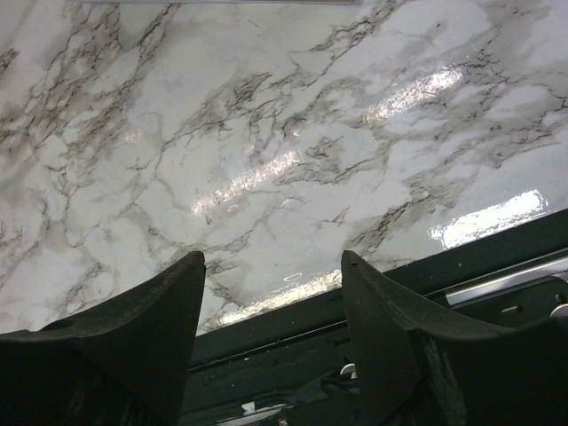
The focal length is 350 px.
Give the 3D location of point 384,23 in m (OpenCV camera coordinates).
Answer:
(0.082, -0.160, 0.288)

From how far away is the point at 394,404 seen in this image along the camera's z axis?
0.252ft

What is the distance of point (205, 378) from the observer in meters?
0.383

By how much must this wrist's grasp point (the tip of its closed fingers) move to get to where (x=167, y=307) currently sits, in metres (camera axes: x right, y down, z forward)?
(-0.028, 0.007, -0.049)

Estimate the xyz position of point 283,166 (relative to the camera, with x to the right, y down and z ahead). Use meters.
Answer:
(-0.003, -0.045, 0.327)

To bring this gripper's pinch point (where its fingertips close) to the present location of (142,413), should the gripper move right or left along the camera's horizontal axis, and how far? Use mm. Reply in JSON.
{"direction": "left", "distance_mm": 29}

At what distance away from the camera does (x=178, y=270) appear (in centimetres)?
12.0

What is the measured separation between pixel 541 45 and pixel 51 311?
1.885ft

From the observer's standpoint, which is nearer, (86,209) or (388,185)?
(388,185)

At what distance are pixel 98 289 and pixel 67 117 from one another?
201 millimetres

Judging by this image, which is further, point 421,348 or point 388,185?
point 388,185

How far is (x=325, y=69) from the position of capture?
1.004 feet

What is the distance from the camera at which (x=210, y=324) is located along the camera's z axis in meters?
0.372

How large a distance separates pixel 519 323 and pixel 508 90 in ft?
0.612

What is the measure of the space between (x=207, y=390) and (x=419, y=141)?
0.338 metres

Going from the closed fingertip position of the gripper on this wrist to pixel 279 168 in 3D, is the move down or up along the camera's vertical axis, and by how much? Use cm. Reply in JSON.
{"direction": "up", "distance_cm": 6.4}

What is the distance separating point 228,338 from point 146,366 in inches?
11.81

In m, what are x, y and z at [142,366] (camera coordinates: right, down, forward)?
(-0.035, 0.037, 0.083)

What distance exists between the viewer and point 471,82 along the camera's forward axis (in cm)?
27.6

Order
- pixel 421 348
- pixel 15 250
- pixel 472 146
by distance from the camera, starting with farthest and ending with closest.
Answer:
pixel 15 250, pixel 472 146, pixel 421 348

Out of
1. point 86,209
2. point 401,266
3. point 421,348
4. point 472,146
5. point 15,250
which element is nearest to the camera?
point 421,348

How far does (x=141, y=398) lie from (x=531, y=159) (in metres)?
0.308

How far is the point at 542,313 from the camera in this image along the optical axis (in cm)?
27.6

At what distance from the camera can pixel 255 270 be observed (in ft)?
1.145

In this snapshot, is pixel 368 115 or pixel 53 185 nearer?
pixel 368 115

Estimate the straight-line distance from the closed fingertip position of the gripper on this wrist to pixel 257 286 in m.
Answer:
0.209

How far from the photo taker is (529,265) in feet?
0.925
